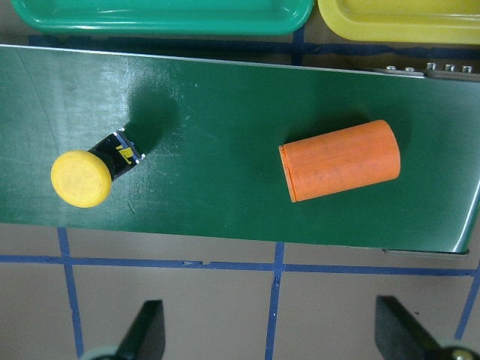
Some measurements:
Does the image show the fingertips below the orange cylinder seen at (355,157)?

yes

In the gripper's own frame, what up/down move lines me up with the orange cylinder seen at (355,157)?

up by 6.3 centimetres

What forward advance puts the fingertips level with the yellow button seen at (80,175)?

around 7.3 centimetres

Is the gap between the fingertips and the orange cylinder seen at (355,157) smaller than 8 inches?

yes

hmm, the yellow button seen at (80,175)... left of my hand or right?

left

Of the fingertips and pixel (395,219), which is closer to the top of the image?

pixel (395,219)

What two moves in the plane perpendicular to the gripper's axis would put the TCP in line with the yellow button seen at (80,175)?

left by 11.7 centimetres / up by 5.3 centimetres

